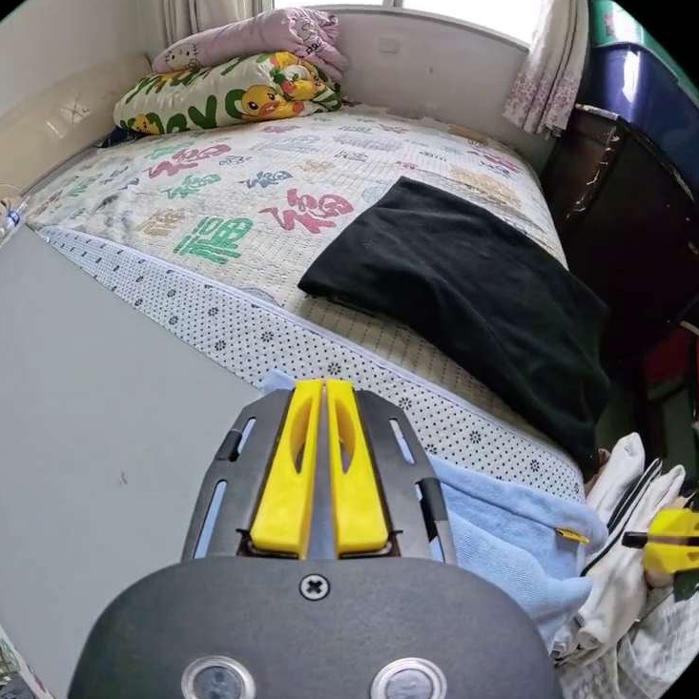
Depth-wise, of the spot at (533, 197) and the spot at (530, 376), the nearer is the spot at (530, 376).
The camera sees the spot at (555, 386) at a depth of 0.298 meters.
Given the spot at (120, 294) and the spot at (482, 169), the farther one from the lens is the spot at (482, 169).
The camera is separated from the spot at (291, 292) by 0.348 meters.
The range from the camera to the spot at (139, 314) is 0.290 meters.
